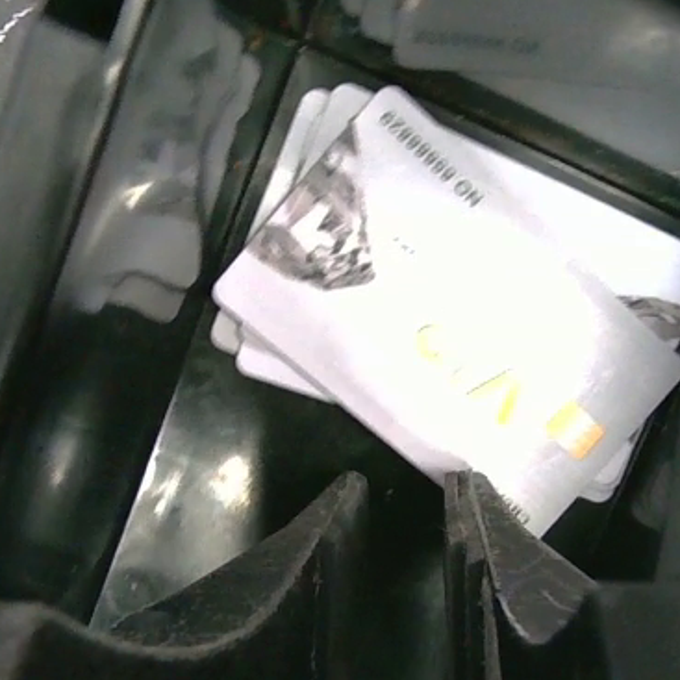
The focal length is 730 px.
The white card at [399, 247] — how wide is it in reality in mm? Just about 53 millimeters.
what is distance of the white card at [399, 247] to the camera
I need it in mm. Somewhere near 144 millimeters.
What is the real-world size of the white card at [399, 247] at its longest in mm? About 85 millimeters, I think.
